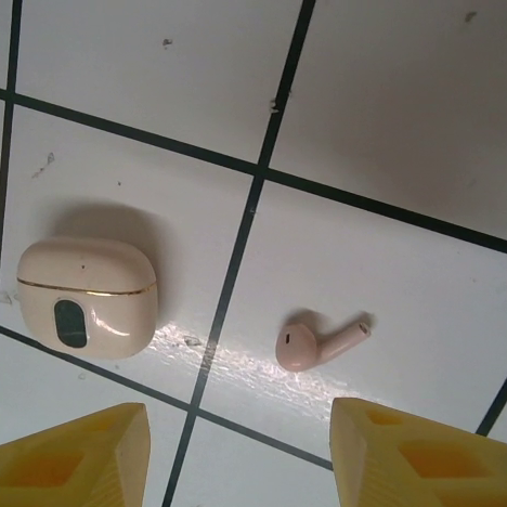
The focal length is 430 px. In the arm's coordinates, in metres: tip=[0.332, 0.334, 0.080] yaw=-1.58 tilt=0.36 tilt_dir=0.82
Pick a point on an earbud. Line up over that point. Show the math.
Earbud: at (299, 352)
Spot straight below the gripper: (283, 322)
Offset right in the image ≈ 0.007 m
Offset up in the image ≈ -0.008 m
Image right, in the arm's axes = (cos(yaw), sin(yaw)) = (cos(-1.58), sin(-1.58)) = (-0.009, -1.000)
Image up, in the arm's axes = (-sin(yaw), cos(yaw)) = (1.000, -0.009)
Move = offset right · image right + offset up · image up = 0.007 · (-0.009, -1.000) + (-0.008) · (1.000, -0.009) = (-0.008, -0.007) m
New position = tip + move = (0.332, 0.334) + (-0.008, -0.007) = (0.324, 0.327) m
Distance to move = √((-0.008)² + (-0.007)²) = 0.011 m
Lined up before moving (within 0.02 m)? 0.011 < 0.02, so yes
